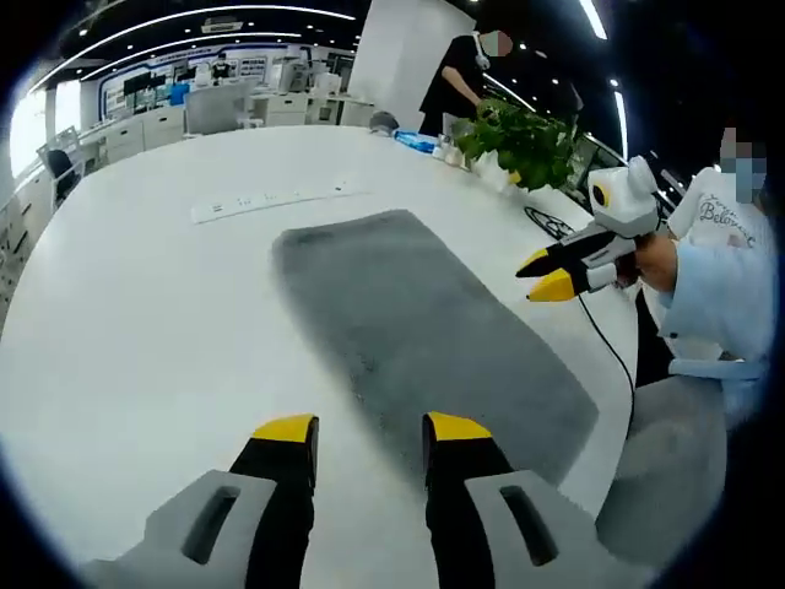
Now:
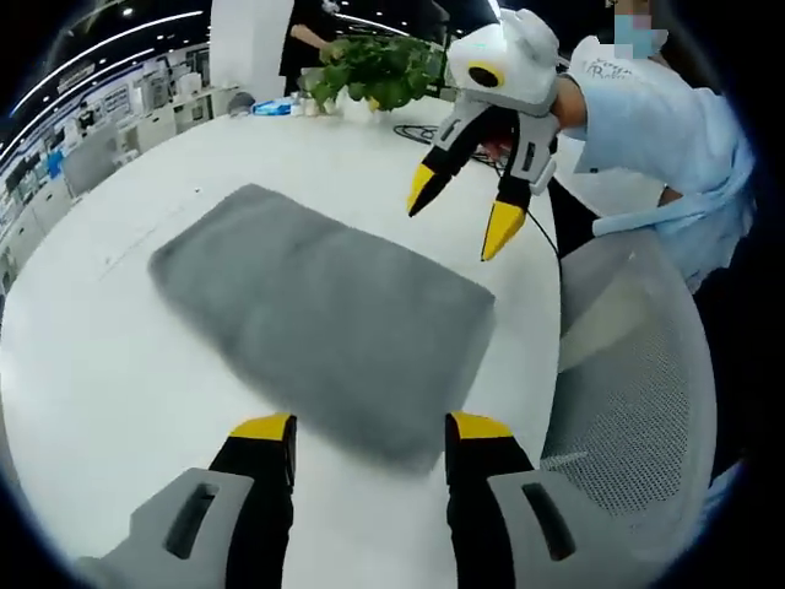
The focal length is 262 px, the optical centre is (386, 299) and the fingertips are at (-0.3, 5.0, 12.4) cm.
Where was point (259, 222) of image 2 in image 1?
[414, 255]
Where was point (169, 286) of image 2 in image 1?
[295, 277]
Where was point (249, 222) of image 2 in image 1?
[403, 250]
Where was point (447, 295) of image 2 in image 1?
[562, 393]
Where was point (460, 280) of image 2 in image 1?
[576, 385]
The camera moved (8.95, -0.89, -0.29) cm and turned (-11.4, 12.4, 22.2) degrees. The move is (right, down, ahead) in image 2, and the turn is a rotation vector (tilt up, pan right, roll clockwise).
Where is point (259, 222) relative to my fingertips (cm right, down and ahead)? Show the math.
Match in image 1: (414, 255)
Lens distortion: too large to triangulate
Depth ≈ 27.5 cm
Right of the camera ≈ -15.0 cm
Down from the camera ≈ -9.1 cm
From the fingertips = (right, down, depth) - fingertips = (-15.0, -9.1, 27.5) - (-0.3, 5.0, 12.4) = (-14.7, -14.1, 15.1) cm
Is that point where the fingertips would close? no
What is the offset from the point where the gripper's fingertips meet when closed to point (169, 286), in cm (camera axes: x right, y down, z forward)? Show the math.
Match in image 1: (295, 277)
Lens distortion: too large to triangulate
Depth ≈ 21.1 cm
Right of the camera ≈ -23.5 cm
Down from the camera ≈ -1.4 cm
From the fingertips = (right, down, depth) - fingertips = (-23.5, -1.4, 21.1) - (-0.3, 5.0, 12.4) = (-23.2, -6.4, 8.7) cm
Is that point where the fingertips would close? no
